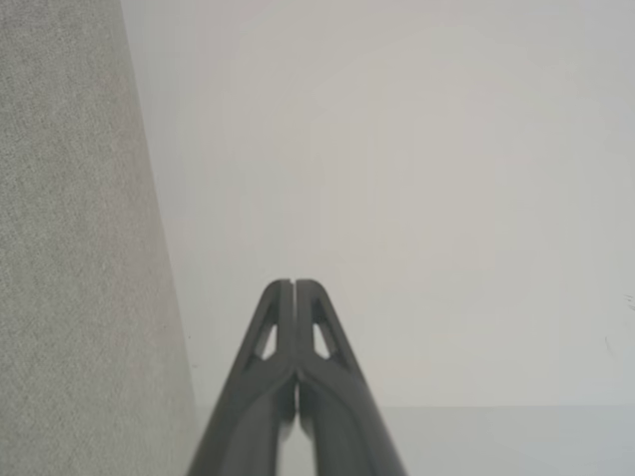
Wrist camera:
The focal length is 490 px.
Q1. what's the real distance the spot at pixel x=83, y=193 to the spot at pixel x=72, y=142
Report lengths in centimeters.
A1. Approximately 2.9 cm.

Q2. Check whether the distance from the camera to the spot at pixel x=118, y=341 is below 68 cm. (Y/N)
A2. Y

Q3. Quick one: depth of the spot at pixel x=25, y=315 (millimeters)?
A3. I'd say 215 mm.

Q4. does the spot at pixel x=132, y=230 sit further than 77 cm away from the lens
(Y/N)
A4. N

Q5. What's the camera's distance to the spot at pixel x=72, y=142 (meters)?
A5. Looks like 0.257 m.

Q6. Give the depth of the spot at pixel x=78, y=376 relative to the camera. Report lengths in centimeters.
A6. It's about 26.1 cm away.

